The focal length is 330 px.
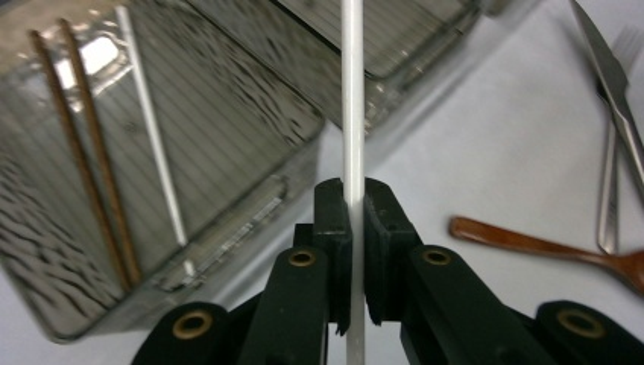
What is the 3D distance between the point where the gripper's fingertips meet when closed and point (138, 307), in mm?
115

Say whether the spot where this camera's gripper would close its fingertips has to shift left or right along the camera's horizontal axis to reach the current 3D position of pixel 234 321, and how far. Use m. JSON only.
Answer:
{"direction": "left", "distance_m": 0.026}

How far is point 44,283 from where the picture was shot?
155 mm

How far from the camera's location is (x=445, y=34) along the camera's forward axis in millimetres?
203

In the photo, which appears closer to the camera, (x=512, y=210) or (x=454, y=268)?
(x=454, y=268)

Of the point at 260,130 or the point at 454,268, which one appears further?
the point at 260,130

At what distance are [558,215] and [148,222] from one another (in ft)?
0.952

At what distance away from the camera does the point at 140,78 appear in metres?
0.261

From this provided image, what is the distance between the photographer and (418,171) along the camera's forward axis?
0.808ft

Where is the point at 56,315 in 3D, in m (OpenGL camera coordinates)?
(-0.117, -0.059, -0.144)

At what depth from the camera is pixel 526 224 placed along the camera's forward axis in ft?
0.772

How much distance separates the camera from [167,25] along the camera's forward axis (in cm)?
26.3

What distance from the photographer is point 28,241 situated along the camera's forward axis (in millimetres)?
170

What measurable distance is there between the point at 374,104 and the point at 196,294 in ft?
0.540

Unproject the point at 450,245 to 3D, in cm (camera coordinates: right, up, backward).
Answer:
(8.9, -4.4, -22.7)

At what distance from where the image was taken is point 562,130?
0.867ft

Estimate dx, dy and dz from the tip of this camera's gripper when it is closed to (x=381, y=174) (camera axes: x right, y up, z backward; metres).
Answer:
(0.035, 0.014, -0.131)

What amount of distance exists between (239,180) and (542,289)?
0.724 feet

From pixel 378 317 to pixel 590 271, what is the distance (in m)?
0.226

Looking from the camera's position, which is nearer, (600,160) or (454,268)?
(454,268)

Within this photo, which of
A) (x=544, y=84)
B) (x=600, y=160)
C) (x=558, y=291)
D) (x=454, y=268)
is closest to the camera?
(x=454, y=268)

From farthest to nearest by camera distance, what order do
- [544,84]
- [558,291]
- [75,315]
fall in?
[544,84] → [558,291] → [75,315]

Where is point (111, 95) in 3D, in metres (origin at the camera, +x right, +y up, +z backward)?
(-0.165, 0.068, -0.256)

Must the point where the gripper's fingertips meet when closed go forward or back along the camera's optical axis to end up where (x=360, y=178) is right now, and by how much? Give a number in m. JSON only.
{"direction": "back", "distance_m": 0.019}

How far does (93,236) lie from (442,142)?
25.6cm

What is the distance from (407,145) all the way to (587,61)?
190 millimetres

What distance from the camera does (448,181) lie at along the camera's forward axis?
24.4 cm
